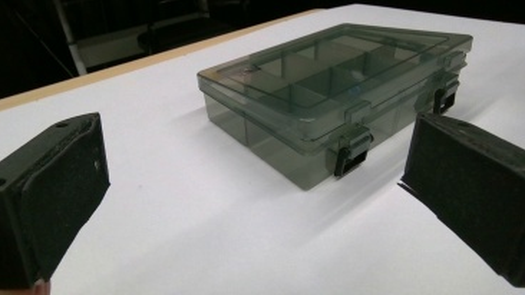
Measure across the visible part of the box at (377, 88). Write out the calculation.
Physical span ~ 20.2 cm
Edges: (233, 136), (463, 61)
Apparent span = sqrt((463 - 233)**2 + (136 - 61)**2) = 242 px
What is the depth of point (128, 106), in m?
0.334
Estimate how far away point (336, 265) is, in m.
0.161
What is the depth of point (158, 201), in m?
0.212
